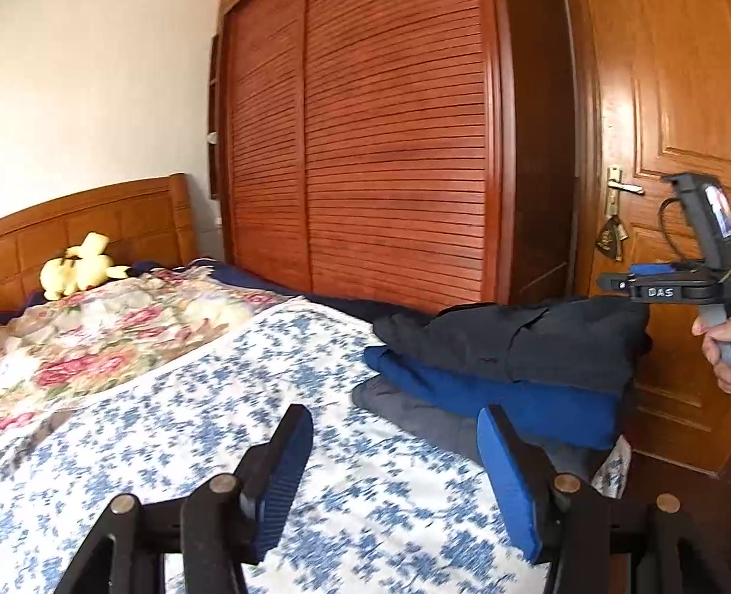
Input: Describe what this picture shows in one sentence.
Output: A bedroom seen from a gripper's camera, with folded dark and blue clothes stacked on a floral-covered bed, a yellow plush toy near the headboard, a louvered wooden wardrobe, and a hand holding another gripper device at the right.
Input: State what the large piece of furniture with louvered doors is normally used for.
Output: Storing clothes
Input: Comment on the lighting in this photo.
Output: Bright enough to see clearly
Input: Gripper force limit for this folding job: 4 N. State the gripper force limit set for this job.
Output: The gripper force limit is 4 N.
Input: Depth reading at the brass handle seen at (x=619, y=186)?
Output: That's 879 mm.
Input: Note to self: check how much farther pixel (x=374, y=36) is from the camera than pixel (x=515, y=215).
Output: Roughly 119 mm farther from the camera.
